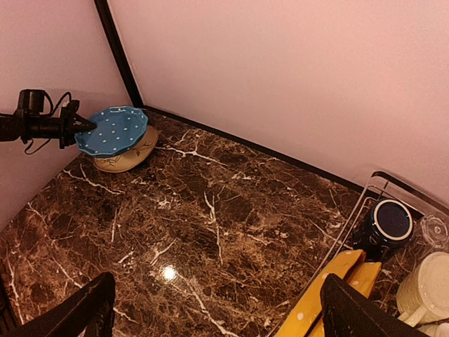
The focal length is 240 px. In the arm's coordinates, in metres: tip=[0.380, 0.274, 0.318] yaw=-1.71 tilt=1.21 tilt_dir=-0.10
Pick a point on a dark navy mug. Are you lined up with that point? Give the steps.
Dark navy mug: at (386, 231)
Spot straight below the gripper: (242, 335)
Offset right in the image ≈ 0.219 m
Offset up in the image ≈ 0.100 m
Image right, in the arm's axes = (cos(yaw), sin(yaw)) = (cos(-1.71), sin(-1.71)) = (-0.139, -0.990)
Image up, in the arm's axes = (-sin(yaw), cos(yaw)) = (0.990, -0.139)
Move = offset right × image right + offset up × image up = 0.219 × (-0.139, -0.990) + 0.100 × (0.990, -0.139) = (0.069, -0.231) m
Target = tip + move = (0.380, 0.274) + (0.069, -0.231) = (0.449, 0.043) m
Distance to move = √(0.069² + (-0.231)²) = 0.241 m
Lined up (within 0.02 m)? 0.241 ≥ 0.02, so no
